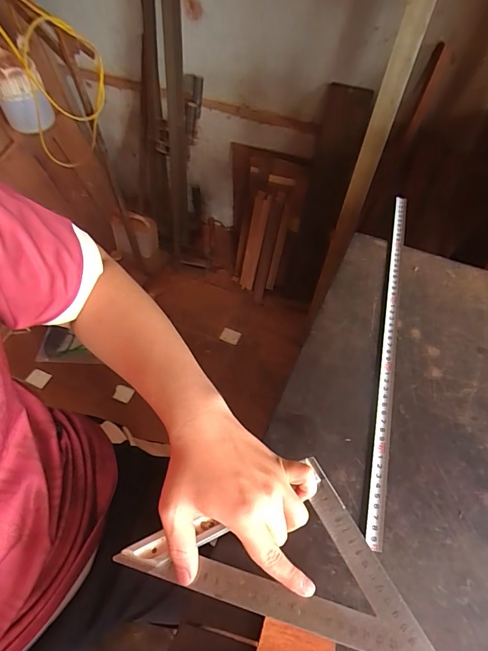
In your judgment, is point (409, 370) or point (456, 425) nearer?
point (456, 425)

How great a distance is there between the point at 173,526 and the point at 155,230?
1.494 meters

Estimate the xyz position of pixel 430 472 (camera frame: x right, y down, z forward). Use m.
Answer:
(0.186, 0.151, 0.360)

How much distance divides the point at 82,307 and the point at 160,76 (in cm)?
139.5

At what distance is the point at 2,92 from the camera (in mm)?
1262

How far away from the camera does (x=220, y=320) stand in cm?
156.7

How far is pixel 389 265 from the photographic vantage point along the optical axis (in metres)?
0.522

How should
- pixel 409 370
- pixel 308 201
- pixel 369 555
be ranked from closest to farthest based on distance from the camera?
pixel 369 555
pixel 409 370
pixel 308 201

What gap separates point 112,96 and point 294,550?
186.4 cm

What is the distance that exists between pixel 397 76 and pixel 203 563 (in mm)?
976

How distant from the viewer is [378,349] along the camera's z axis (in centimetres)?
45.2

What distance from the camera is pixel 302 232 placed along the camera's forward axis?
149.7cm

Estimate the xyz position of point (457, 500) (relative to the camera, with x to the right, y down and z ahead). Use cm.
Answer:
(20.6, 17.1, 34.2)

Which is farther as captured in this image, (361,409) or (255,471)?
(361,409)

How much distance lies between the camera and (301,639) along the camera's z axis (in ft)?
0.834

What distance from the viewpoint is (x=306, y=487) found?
1.021ft

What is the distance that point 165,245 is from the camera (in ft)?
5.956

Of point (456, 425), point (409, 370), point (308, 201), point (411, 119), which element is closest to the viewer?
point (456, 425)

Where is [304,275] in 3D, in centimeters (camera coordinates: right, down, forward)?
(23.8, -16.1, 154.0)

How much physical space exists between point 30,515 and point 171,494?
0.573ft

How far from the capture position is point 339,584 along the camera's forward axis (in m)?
0.301

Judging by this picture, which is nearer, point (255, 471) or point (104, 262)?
point (255, 471)

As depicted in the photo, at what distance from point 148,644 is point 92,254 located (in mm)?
513
